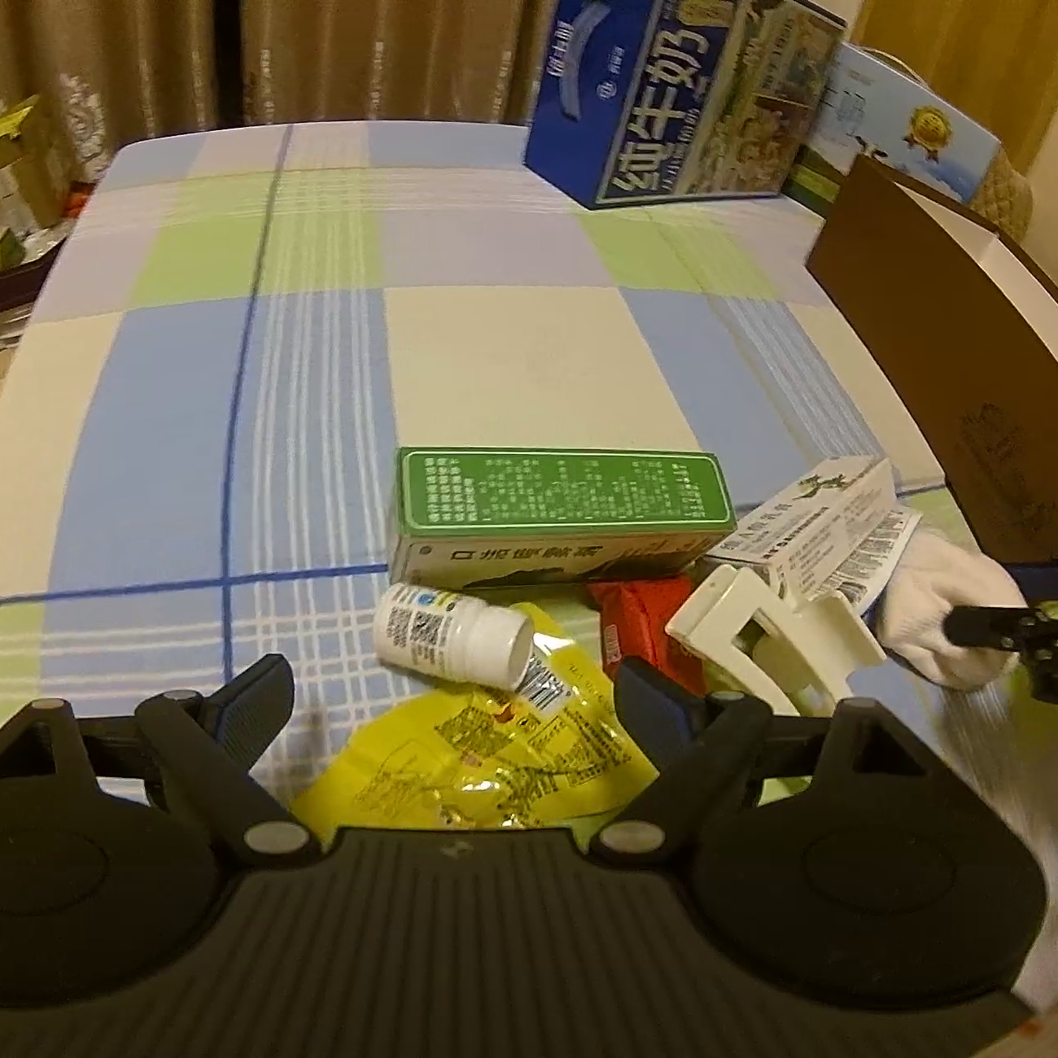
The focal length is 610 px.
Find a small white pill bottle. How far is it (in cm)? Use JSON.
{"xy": [454, 637], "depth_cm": 18.1}
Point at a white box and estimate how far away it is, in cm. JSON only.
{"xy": [806, 531], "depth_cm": 21.4}
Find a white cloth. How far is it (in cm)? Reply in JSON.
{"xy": [938, 578], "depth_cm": 20.9}
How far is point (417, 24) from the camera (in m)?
1.011
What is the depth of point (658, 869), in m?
0.056
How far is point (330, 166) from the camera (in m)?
0.407
